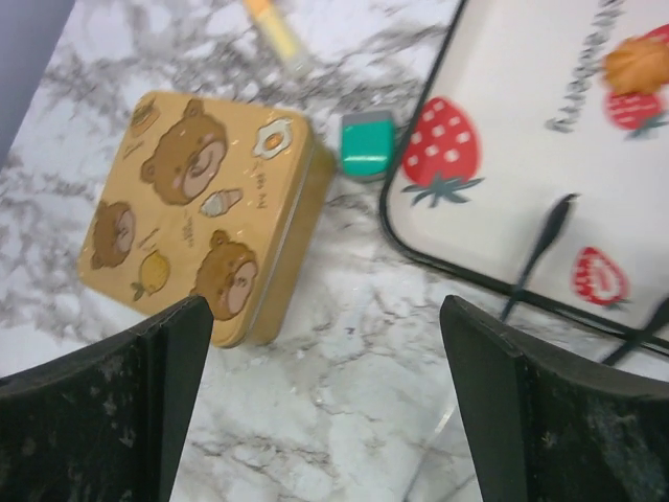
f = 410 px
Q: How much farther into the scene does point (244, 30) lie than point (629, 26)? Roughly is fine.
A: 131 mm
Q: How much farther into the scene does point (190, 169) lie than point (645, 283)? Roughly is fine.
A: 72 mm
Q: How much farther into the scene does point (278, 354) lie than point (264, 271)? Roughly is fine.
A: 48 mm
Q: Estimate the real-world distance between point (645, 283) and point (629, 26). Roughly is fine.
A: 182 mm
